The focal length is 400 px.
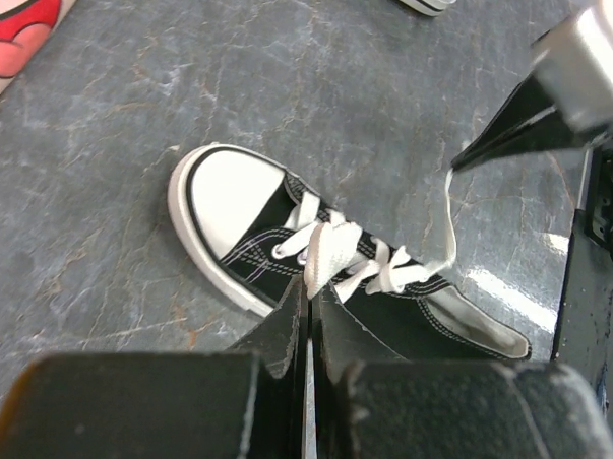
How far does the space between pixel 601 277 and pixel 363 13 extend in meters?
0.369

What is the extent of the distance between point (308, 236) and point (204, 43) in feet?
0.596

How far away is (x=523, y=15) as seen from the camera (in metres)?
0.493

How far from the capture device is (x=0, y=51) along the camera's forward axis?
0.233m

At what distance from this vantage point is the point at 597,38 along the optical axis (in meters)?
0.140

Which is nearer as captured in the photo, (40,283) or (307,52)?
(40,283)

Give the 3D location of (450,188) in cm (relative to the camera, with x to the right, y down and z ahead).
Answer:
(13.4, -3.8, 36.7)

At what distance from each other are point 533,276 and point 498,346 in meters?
0.149

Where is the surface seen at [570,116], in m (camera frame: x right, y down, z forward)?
(0.110, -0.047, 0.162)

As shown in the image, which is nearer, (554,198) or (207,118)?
(207,118)

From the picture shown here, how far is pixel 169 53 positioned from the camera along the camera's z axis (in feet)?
0.968

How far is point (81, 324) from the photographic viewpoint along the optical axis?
0.755 ft

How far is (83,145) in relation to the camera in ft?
0.840

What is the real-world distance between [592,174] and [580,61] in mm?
386

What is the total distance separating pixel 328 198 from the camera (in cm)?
31.5

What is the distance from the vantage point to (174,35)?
0.301m

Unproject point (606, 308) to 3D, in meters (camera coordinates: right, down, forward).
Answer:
(0.313, 0.082, 0.403)

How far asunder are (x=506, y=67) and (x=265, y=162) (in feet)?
1.155

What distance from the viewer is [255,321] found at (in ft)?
0.879

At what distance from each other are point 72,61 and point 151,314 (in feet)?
0.578

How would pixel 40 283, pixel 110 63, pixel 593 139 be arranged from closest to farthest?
pixel 593 139 < pixel 40 283 < pixel 110 63

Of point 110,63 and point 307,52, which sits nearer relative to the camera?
point 110,63

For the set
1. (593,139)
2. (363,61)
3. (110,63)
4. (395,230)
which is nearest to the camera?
(593,139)
